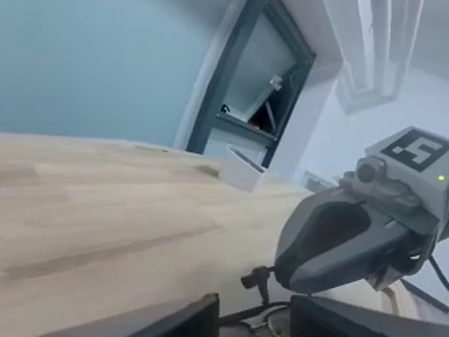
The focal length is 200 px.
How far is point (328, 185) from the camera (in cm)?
228.8
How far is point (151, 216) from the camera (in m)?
0.254
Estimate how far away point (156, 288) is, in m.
0.157
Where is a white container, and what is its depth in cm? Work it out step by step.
Location: (240, 170)
Endpoints: (223, 161), (260, 180)
Size in the image = √((260 - 223)² + (180 - 161)²) = 42 px
Real size ≈ 11.5 cm
Depth = focal length × real size / size in the image = 200 × 11.5 / 42 = 54.8 cm
